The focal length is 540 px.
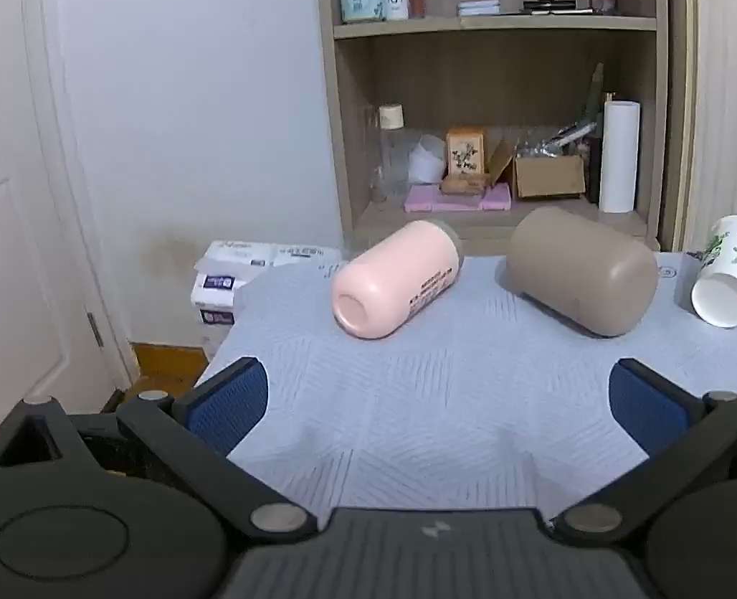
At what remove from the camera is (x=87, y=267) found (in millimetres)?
1376

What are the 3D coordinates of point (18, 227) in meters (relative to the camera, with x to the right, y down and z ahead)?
(-0.882, -0.147, 1.121)

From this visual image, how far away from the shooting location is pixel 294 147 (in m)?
1.172

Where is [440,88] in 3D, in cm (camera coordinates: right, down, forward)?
(13.3, -40.2, 96.0)

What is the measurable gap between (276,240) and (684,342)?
107.1 centimetres

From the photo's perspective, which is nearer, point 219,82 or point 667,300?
point 667,300

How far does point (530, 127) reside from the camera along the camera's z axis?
961 millimetres

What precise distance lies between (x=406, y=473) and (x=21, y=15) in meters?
1.388

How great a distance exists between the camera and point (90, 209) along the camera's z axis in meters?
1.357

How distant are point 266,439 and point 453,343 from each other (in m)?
0.155

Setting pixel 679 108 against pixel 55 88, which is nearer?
pixel 679 108

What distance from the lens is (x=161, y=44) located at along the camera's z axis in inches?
43.43

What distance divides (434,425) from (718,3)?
630 millimetres

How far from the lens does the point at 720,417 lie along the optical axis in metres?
0.077

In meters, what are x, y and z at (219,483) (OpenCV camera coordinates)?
(-0.022, 0.027, 0.073)

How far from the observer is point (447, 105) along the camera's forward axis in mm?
975

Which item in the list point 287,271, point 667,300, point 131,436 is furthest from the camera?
point 287,271

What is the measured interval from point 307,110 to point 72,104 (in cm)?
68.8

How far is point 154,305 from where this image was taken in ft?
4.864

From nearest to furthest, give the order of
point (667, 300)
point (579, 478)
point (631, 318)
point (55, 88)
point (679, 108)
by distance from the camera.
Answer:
point (579, 478) → point (631, 318) → point (667, 300) → point (679, 108) → point (55, 88)

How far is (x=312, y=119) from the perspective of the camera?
112.9cm

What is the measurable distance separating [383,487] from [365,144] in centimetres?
70.5
